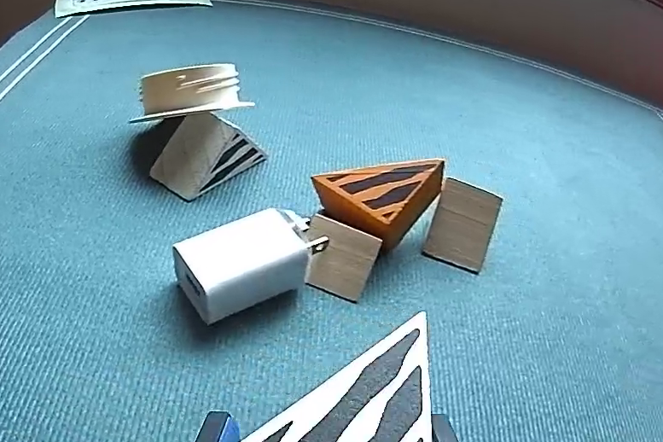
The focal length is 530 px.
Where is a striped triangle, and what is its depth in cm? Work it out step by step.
Location: (381, 201)
Endpoints: (377, 165), (390, 248)
Size in the image = √((390 - 377)² + (248 - 165)²) = 84 px
True size ≈ 3.6 cm
Depth = focal length · true size / size in the image = 530 · 3.6 / 84 = 22.7 cm
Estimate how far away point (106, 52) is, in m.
0.333
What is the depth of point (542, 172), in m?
0.328
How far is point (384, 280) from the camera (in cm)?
22.4
